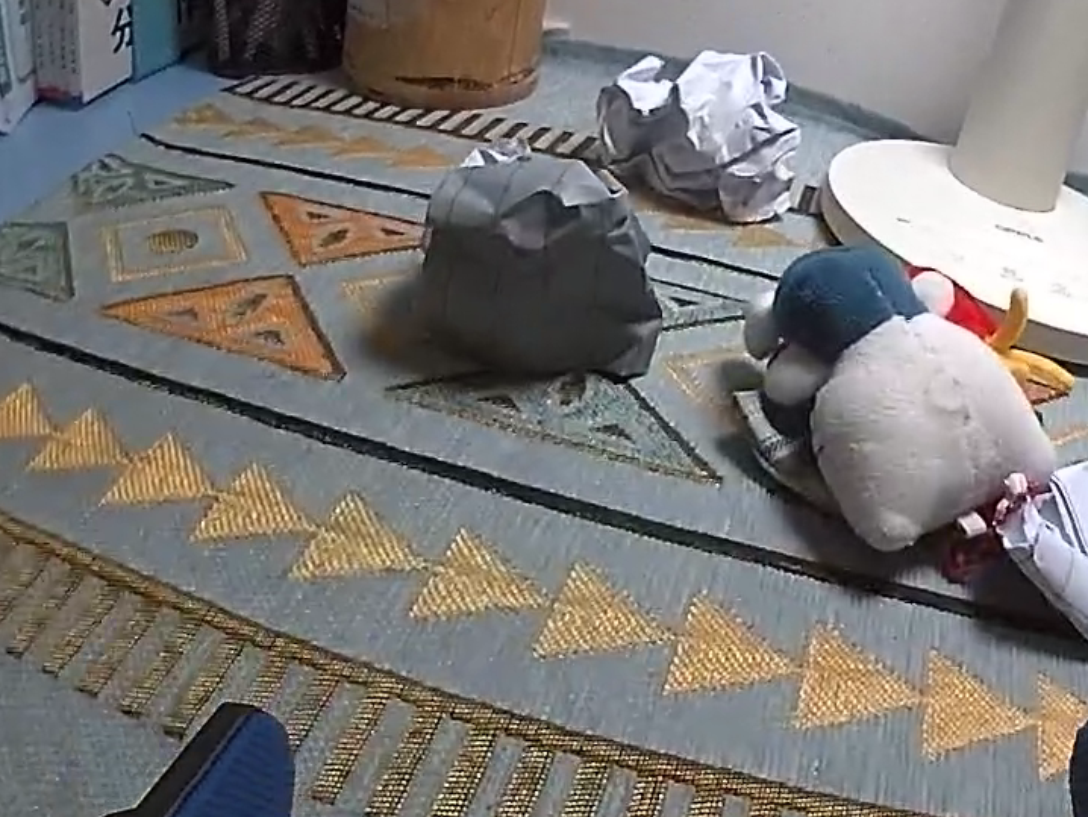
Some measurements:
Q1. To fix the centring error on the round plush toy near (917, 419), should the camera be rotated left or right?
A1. right

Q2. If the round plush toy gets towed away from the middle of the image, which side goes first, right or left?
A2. right

